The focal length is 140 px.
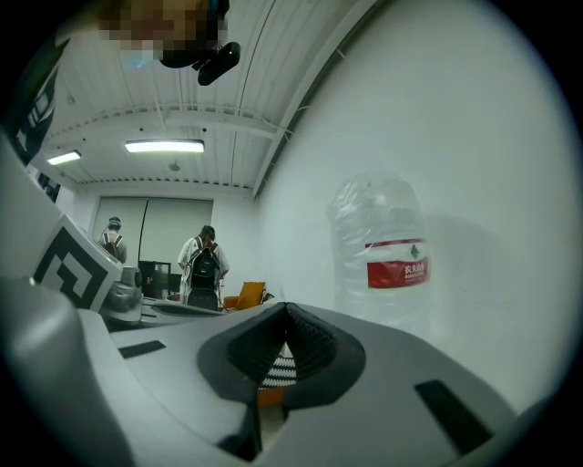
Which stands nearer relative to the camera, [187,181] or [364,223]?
[364,223]

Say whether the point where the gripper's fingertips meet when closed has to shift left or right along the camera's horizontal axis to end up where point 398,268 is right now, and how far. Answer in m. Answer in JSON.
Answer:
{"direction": "right", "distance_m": 0.231}

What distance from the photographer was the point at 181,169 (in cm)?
221.5

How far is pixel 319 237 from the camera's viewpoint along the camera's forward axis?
977 mm

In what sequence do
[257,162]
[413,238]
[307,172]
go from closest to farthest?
1. [413,238]
2. [307,172]
3. [257,162]

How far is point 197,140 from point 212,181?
161.3 centimetres

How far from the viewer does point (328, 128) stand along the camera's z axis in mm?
896

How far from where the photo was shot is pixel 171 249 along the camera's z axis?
2.51 metres

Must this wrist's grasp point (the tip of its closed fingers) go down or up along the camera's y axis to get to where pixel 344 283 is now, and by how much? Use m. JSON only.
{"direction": "down", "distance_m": 0.075}

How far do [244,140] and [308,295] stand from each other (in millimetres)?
2246

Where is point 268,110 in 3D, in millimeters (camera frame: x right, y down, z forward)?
(-273, -1537, 1358)

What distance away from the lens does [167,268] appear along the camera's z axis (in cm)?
214.7

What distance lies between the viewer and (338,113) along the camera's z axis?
2.556 ft

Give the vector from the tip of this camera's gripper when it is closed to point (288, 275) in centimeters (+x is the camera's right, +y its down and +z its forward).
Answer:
(-1.4, 37.8, 131.9)

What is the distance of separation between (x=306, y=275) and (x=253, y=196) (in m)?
2.66

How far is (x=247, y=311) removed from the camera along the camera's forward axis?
9.2cm

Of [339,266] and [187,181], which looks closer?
[339,266]

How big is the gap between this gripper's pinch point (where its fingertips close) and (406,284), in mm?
280

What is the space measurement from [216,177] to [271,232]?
1.89 m

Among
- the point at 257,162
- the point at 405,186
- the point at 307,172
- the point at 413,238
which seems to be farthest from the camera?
the point at 257,162

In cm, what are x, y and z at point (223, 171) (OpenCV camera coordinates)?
(-137.2, -128.9, 253.0)

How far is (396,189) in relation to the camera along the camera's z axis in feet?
0.91

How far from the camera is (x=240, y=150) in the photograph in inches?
79.57

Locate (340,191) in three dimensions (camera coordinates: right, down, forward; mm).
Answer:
(141, -119, 365)

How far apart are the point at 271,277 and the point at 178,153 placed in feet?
8.74

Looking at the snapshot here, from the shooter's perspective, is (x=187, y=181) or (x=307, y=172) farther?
(x=187, y=181)

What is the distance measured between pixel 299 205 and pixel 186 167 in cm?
256.7
